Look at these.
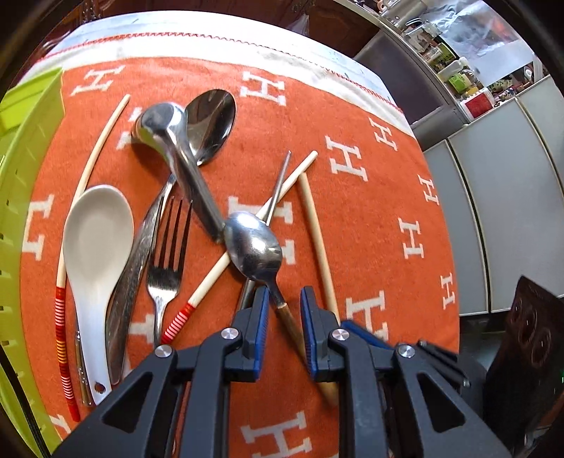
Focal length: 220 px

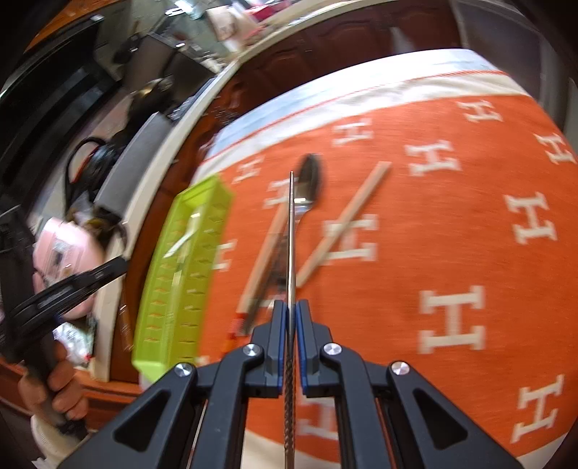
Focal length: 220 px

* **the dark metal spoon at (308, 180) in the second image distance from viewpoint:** 8.7 inches
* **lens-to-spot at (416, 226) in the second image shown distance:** 6.2 inches
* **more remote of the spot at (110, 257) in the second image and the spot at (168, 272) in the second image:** the spot at (110, 257) in the second image
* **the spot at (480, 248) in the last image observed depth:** 4.7 inches
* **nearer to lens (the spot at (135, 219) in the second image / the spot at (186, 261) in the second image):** the spot at (186, 261) in the second image
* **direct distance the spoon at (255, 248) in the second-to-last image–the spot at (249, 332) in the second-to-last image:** 1.9 inches
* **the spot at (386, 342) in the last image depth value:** 5.4 inches
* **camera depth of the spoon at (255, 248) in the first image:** 4.5 inches
